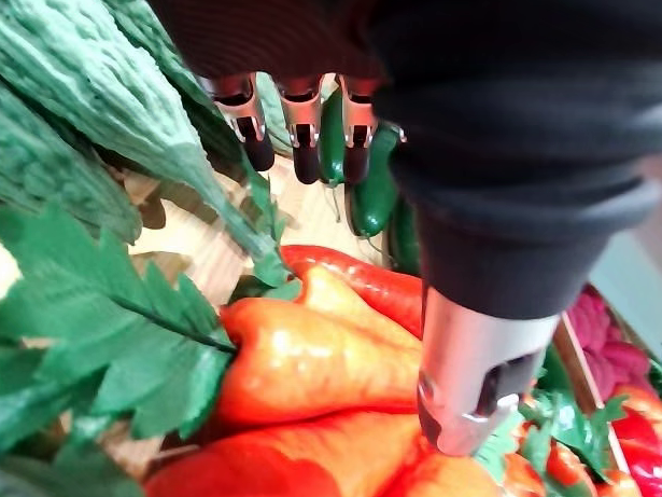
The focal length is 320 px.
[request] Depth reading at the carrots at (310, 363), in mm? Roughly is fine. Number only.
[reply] 109
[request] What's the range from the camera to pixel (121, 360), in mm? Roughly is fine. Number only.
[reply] 100
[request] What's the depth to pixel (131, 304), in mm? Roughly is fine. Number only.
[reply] 108
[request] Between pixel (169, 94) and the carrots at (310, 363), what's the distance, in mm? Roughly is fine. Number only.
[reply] 105
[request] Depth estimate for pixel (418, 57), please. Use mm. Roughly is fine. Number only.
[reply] 49
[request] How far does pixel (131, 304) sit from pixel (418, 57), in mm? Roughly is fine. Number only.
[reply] 108
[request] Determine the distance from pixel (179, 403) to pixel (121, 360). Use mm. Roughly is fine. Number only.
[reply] 22
